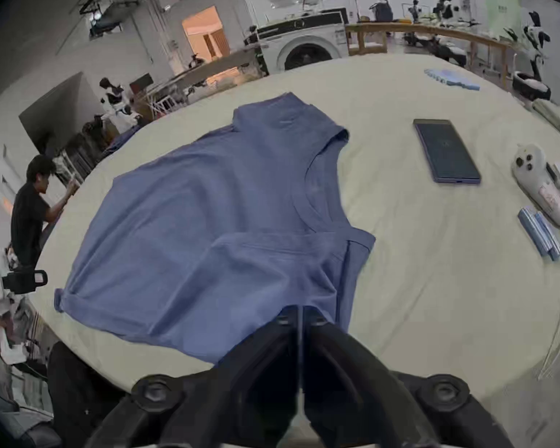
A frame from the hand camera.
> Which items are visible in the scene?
Visible items include a blue garment, a dark phone, a pale table, a black gripper, a white front-loading washing machine, and a person in dark clothing.
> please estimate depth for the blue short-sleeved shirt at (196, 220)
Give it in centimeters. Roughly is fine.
About 29 centimeters
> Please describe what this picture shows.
The picture shows a blue garment partly folded on a pale table, with a dark phone and a few small objects nearby, a black gripper in the foreground, and a room with a person and a front-loading washing machine in the background.
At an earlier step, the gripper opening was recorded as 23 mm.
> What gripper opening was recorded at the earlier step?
The recorded gripper opening was 23 mm.
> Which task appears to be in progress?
The task appears to be the folding of a garment on a table.
